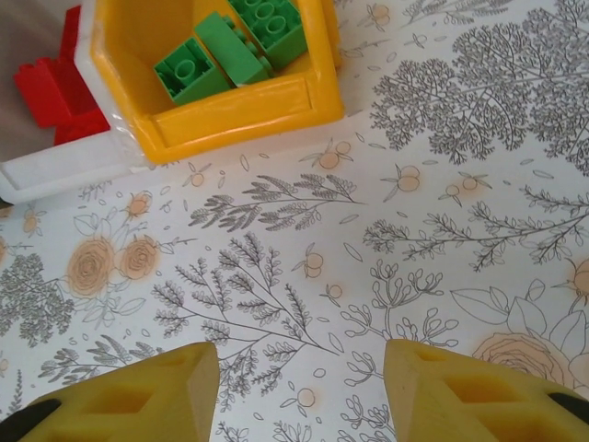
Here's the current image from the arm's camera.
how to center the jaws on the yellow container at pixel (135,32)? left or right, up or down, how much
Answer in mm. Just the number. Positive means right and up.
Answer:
-92, 83
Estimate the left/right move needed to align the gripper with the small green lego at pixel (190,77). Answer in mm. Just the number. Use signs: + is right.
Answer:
-62
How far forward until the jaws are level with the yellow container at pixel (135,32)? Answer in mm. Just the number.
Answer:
161
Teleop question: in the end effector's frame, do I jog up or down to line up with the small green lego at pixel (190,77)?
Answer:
up
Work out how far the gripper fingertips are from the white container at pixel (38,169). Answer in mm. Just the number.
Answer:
230
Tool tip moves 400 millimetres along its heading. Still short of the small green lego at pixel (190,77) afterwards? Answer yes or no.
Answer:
no
